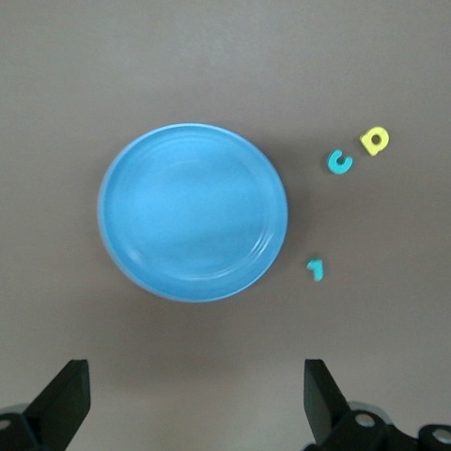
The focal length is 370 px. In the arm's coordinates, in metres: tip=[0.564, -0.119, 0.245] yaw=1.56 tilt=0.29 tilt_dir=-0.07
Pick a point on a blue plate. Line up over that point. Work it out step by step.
Blue plate: pixel (192, 211)
Spot straight below the gripper: (214, 201)
Offset right in the picture ≈ -0.025 m
Offset up in the picture ≈ -0.011 m
Picture right, in the arm's axes = (cos(yaw), sin(yaw)) = (cos(1.56), sin(1.56)) = (0.011, 1.000)
Picture up, in the arm's axes = (-sin(yaw), cos(yaw)) = (-1.000, 0.011)
Move = offset right × picture right + offset up × picture up = -0.025 × (0.011, 1.000) + (-0.011) × (-1.000, 0.011) = (0.011, -0.025) m
New position = tip + move = (0.564, -0.119) + (0.011, -0.025) = (0.575, -0.144) m
Length of the move = √(0.011² + (-0.025)²) = 0.027 m
Lined up before moving (within 0.02 m)? 0.027 ≥ 0.02, so no
